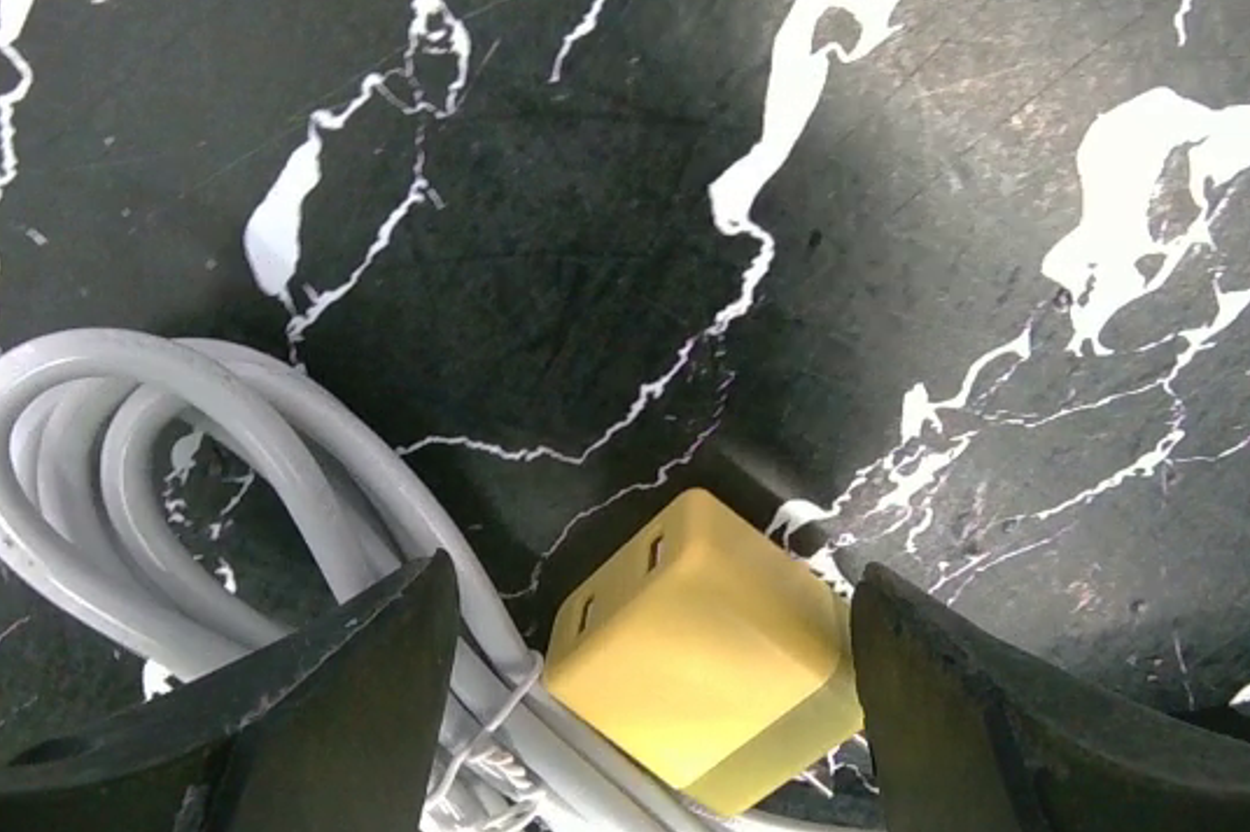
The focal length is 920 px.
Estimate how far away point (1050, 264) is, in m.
0.140
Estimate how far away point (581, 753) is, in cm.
15.3
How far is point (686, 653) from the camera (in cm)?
14.2
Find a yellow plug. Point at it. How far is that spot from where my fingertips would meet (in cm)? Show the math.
Where the fingertips would meet: pixel (650, 572), depth ~ 14.9 cm
Yellow plug: pixel (703, 649), depth ~ 14.1 cm
Ahead = object depth - fingertip depth = 14.1 - 14.9 = -0.8 cm
Right of the fingertips ~ 0.8 cm
Down from the fingertips ~ 1.1 cm
Straight-line distance = sqrt(ahead**2 + right**2 + down**2) = sqrt((-0.8)**2 + 0.8**2 + 1.1**2) = 1.6 cm
